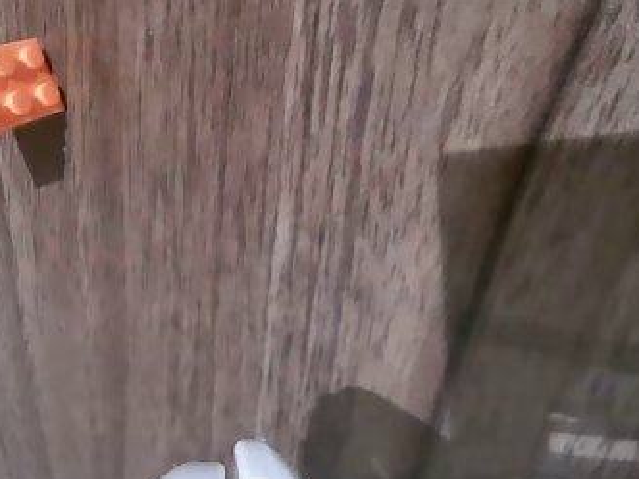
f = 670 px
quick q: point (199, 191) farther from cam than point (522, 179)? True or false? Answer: true
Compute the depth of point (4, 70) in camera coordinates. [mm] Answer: Roughly 120mm from the viewpoint.
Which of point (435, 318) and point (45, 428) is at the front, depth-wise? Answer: Closer: point (435, 318)
